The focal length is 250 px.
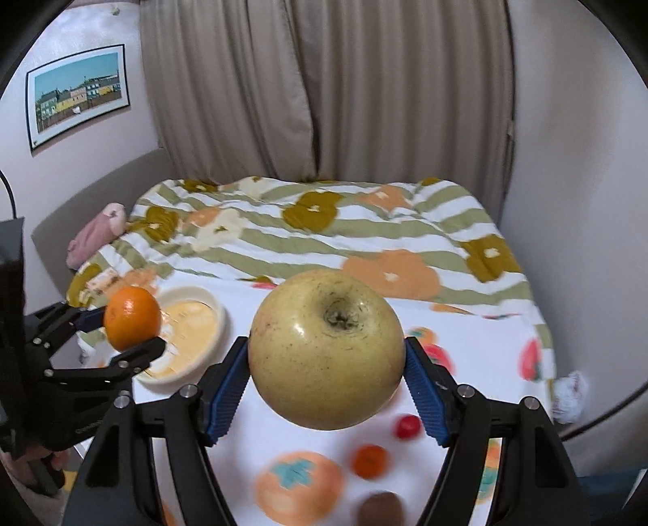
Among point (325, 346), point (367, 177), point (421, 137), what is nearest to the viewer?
point (325, 346)

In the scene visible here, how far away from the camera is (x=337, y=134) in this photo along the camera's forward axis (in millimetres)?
1124

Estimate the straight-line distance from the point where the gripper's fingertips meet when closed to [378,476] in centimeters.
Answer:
19.2

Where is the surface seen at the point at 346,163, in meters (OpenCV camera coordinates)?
(0.118, -0.605, 1.227)

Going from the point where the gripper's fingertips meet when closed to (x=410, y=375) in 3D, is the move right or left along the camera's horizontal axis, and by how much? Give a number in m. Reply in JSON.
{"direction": "right", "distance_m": 0.034}

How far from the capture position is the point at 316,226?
0.907 meters

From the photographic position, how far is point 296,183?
1142 millimetres

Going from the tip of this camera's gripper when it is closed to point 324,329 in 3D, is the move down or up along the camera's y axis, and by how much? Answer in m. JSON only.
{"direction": "up", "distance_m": 0.019}

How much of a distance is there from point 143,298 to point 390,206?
3.237 feet

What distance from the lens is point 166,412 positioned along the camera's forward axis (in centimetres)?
5.6

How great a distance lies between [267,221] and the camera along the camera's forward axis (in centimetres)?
96.6

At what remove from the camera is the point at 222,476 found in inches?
7.64

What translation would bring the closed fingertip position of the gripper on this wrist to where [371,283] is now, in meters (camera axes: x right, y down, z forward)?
(0.127, -0.020, 0.537)

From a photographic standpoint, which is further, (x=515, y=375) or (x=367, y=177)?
(x=367, y=177)

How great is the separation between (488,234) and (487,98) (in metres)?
0.751

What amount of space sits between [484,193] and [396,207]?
0.618m

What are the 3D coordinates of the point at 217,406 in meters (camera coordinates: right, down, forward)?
(-0.033, 0.041, 0.065)

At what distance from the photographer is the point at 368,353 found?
79 millimetres

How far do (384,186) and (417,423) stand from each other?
43.09 inches

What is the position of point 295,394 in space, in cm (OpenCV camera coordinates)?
(-1.0, 3.9, 7.6)

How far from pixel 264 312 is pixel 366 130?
1.269 m

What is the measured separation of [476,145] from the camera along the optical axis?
3.176 feet

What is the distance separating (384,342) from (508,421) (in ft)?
0.179

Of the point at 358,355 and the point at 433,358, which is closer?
the point at 358,355

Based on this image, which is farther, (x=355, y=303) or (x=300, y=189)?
(x=300, y=189)

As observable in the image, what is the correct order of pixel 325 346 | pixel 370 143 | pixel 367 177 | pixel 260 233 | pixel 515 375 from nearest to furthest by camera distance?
pixel 325 346 → pixel 515 375 → pixel 260 233 → pixel 370 143 → pixel 367 177

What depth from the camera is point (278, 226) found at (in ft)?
3.105
